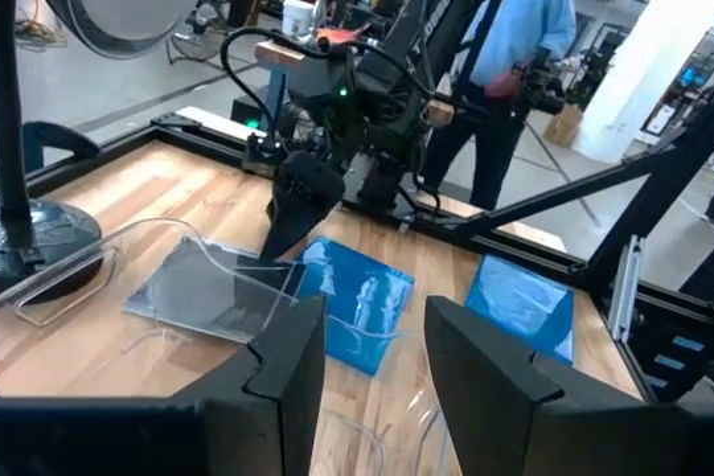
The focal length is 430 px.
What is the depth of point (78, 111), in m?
2.652
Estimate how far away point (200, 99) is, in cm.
345.5
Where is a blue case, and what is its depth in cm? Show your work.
Position in the image: (525, 302)
Endpoints: (472, 283), (572, 326)
Apparent size = √((572 − 472)² + (326 − 283)²) = 109 px
Real size ≈ 13.9 cm
Depth = focal length × real size ÷ apparent size = 430 × 13.9 ÷ 109 = 54.8 cm
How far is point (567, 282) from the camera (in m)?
0.667
